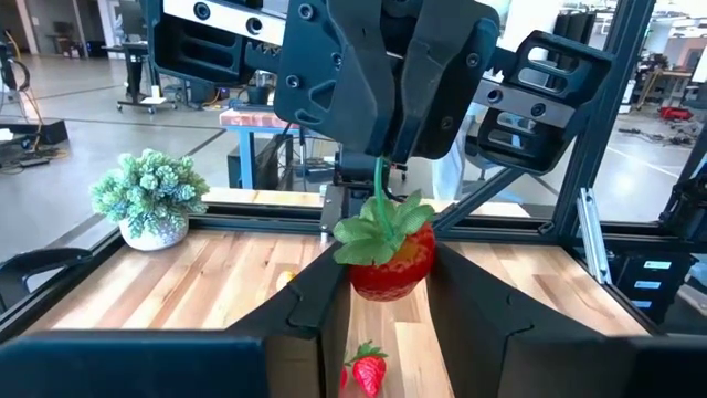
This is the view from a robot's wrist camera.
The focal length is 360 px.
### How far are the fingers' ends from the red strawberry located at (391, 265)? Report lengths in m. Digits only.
0.013

